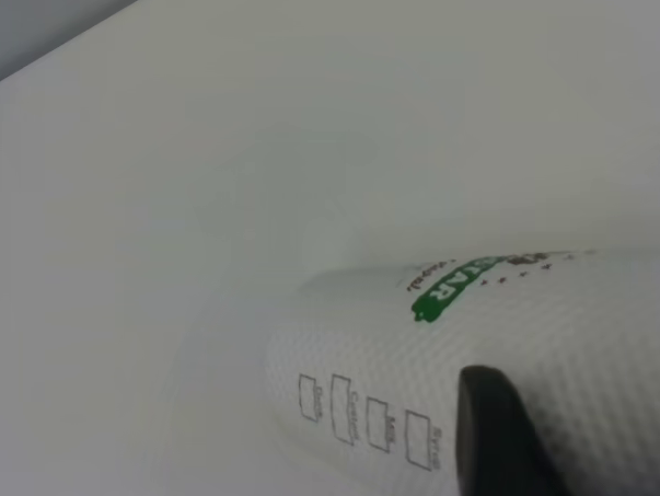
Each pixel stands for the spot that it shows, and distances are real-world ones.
Q1. What's the as-the-crow-flies distance from point (x=151, y=106) to point (x=2, y=443)?
A1. About 18.5 centimeters.

Q2. What's the depth to point (x=439, y=41)?
A2. About 26.8 centimeters.

Q3. In the actual world, point (x=245, y=459) is how far from point (x=600, y=136)?
A3. About 17.3 centimeters.

Q4. Who's farther from the camera here, point (x=512, y=80) or point (x=368, y=336)?
A4. Point (x=512, y=80).

Q5. Tell me which of point (x=2, y=443) and point (x=600, y=136) sits nearer to the lens.
A5. Point (x=600, y=136).

Q6. Which object lies further away from the lens, point (x=245, y=459) or point (x=151, y=106)?
A6. Point (x=151, y=106).

